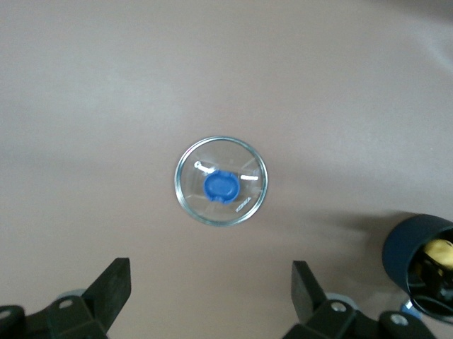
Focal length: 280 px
How far should I advance the hand so its fingertips are level with the lid?
(a) 0.068 m (b) 0.145 m (c) 0.308 m (d) 0.656 m
Answer: (c)
